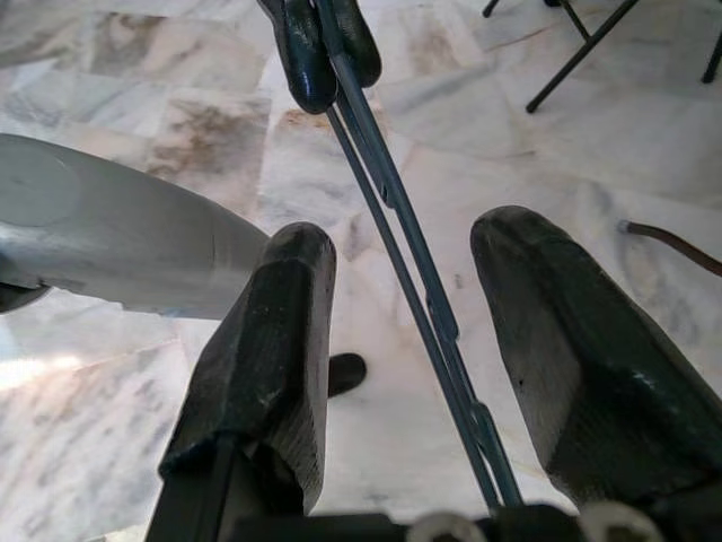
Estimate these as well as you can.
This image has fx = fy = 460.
Operator: Roughly how much farther back than the spot at x=67, y=318 is the spot at x=448, y=15?
Robot: Approximately 31.4 cm.
Operator: the spot at x=295, y=19 or the spot at x=59, y=472 nearer to camera
Robot: The spot at x=295, y=19.
Operator: Quick one: depth of the spot at x=164, y=198?
Robot: Approximately 30.4 cm.
Operator: Distance of the spot at x=486, y=190 from the lens?
Robot: Approximately 96.7 cm.
Operator: What's the distance to the spot at x=88, y=409 from the camera position?
Robot: Approximately 84.4 cm.
